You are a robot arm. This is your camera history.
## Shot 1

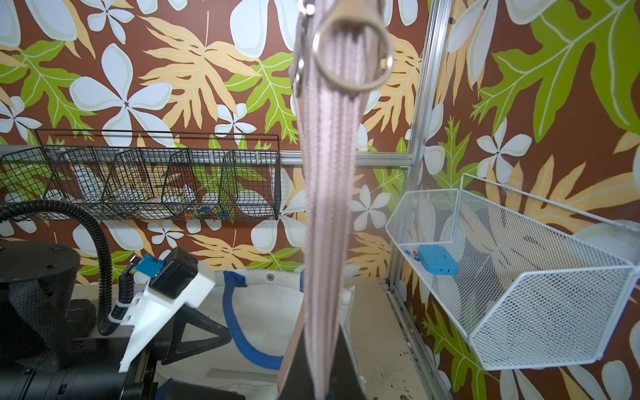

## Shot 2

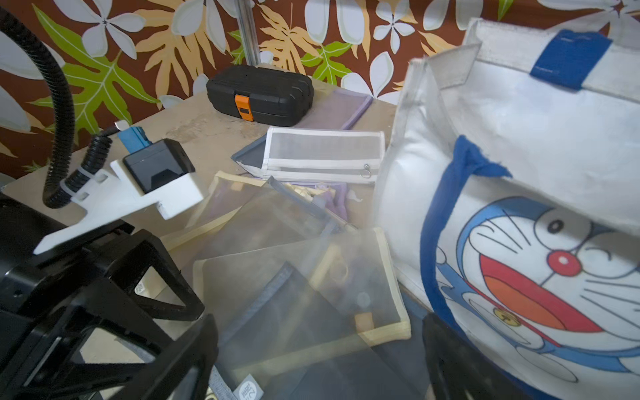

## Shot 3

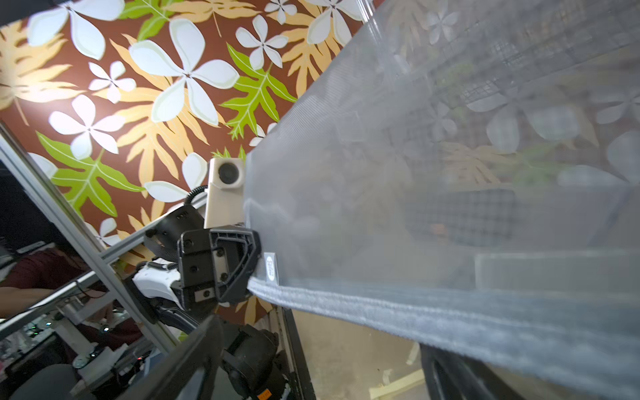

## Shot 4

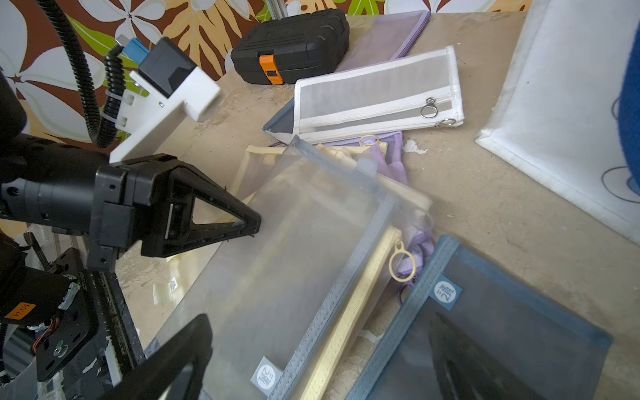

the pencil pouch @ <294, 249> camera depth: 222mm
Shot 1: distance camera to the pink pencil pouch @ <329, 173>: 48mm
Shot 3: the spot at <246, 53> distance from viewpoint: 653mm
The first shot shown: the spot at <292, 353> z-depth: 175mm
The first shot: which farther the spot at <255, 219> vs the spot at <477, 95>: the spot at <255, 219>
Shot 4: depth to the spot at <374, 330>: 202mm
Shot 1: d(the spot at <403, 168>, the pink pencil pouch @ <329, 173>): 656mm
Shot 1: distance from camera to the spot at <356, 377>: 64mm
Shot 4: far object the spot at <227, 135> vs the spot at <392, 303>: the spot at <227, 135>
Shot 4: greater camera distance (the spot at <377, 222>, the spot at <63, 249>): the spot at <63, 249>
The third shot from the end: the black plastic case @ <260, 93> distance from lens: 495mm
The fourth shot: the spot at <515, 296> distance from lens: 174mm
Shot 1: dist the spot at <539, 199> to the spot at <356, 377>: 368mm
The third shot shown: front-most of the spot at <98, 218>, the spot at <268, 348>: the spot at <268, 348>
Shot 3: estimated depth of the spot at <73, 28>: 533mm
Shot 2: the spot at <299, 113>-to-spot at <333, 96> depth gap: 88mm
